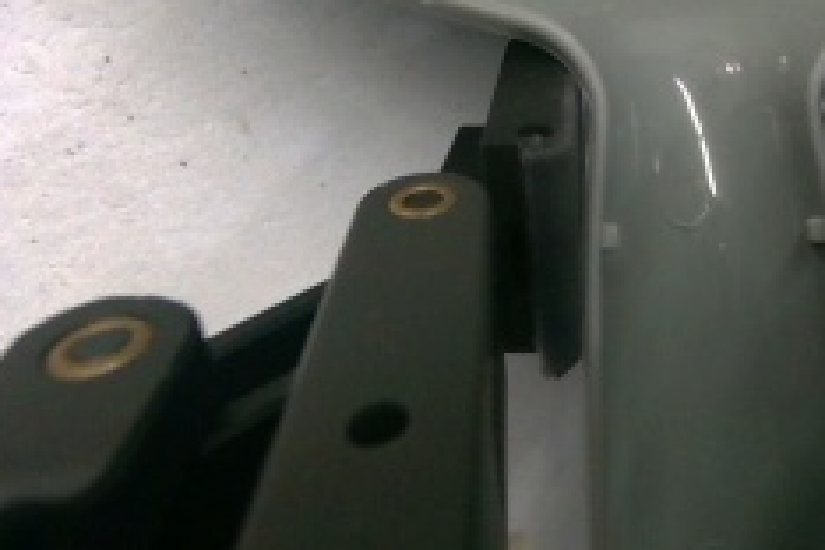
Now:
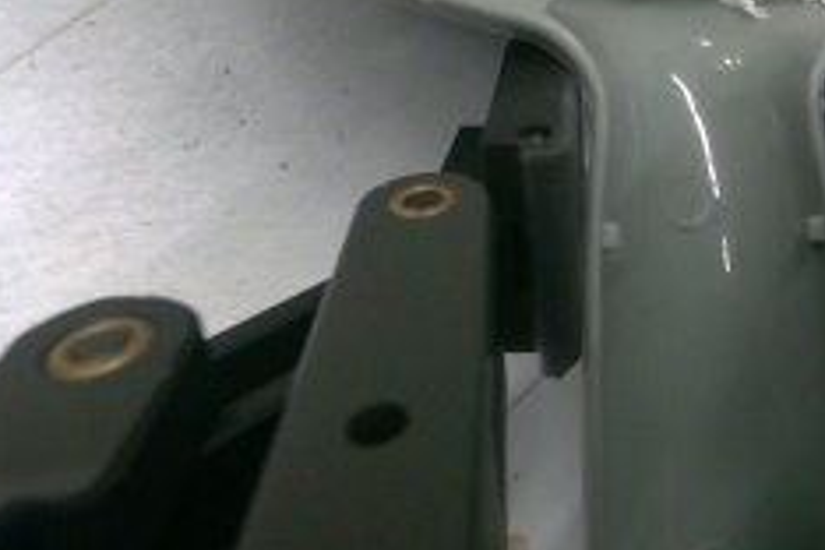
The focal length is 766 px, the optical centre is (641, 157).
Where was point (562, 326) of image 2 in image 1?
on the gripper
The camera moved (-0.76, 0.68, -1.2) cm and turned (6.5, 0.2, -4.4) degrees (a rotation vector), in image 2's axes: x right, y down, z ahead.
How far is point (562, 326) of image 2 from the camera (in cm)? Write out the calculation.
In image 1: it moves with the camera, so can't triangulate
Estimated depth: about 8.2 cm
